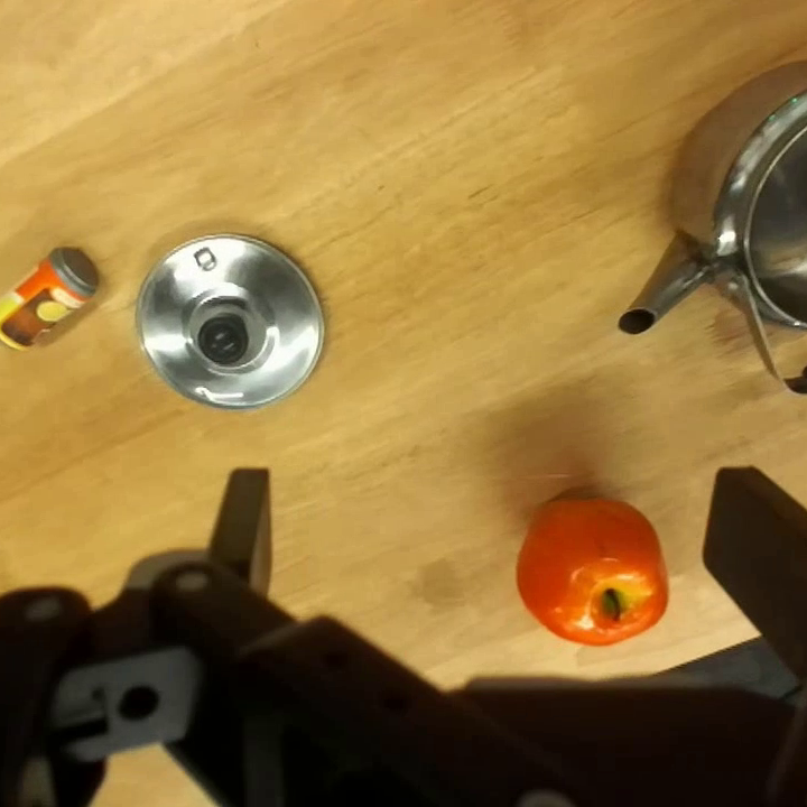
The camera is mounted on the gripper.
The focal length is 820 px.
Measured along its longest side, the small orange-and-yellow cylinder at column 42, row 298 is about 6.1cm.
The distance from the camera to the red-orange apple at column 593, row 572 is 40.3cm.
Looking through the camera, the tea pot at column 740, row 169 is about 33.2cm away.
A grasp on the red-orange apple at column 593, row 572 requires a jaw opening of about 7.4cm.
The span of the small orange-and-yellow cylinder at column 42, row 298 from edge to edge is 2.6cm.
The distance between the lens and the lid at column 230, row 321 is 40.0cm.
